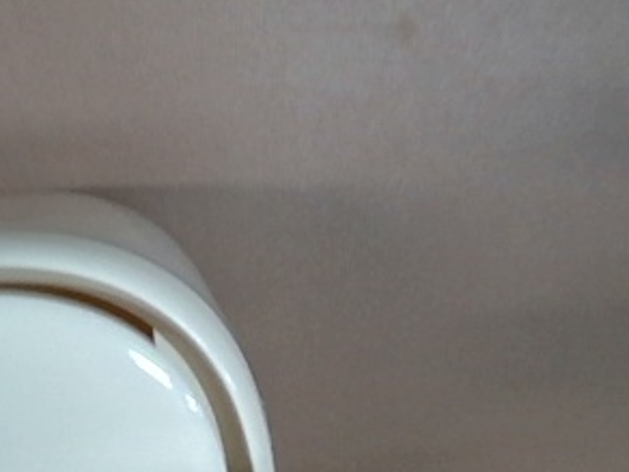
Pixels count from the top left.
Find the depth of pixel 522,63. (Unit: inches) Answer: 12 in.
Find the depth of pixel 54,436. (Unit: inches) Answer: 6 in.
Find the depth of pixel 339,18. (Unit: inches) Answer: 11 in.
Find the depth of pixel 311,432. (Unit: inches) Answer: 12 in.
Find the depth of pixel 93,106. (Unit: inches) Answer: 11 in.
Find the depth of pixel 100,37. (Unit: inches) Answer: 11 in.
